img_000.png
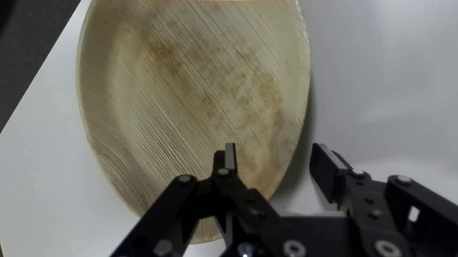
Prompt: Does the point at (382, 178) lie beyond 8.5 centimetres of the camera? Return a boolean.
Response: true

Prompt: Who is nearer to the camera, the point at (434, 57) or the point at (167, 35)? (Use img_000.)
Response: the point at (434, 57)

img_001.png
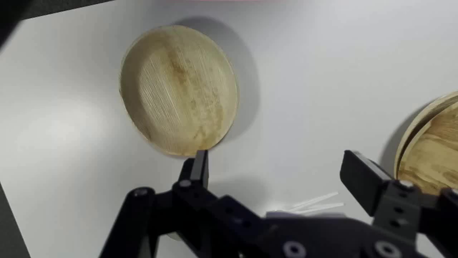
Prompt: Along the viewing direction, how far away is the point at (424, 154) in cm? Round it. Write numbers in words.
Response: forty-one centimetres

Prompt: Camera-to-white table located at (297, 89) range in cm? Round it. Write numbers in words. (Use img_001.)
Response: forty-four centimetres

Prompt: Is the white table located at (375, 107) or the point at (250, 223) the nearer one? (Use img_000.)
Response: the point at (250, 223)

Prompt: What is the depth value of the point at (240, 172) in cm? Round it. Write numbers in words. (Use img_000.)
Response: nineteen centimetres

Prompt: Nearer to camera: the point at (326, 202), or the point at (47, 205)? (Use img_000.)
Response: the point at (326, 202)

